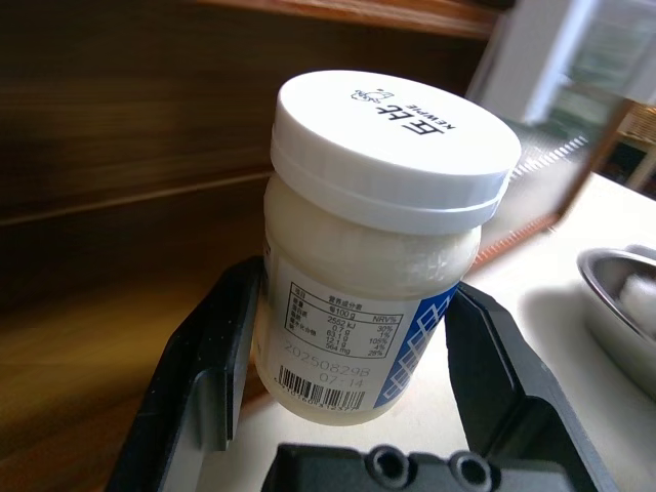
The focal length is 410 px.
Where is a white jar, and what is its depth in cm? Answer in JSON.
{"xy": [393, 166], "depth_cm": 6.4}
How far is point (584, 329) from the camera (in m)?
0.274
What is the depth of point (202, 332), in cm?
7.7
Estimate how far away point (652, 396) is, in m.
0.235
